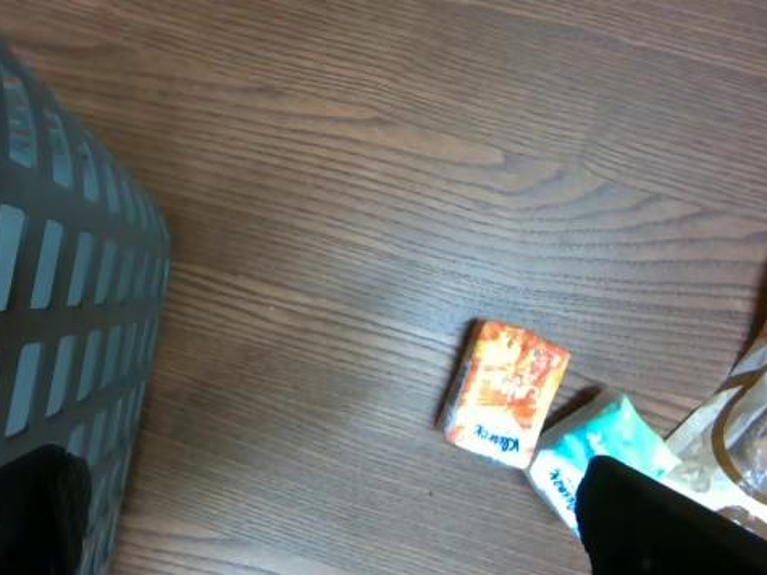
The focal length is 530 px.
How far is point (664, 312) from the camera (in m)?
0.329
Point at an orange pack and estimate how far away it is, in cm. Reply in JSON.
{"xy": [514, 364], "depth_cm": 30.5}
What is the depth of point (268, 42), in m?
0.338
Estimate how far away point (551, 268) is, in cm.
33.1
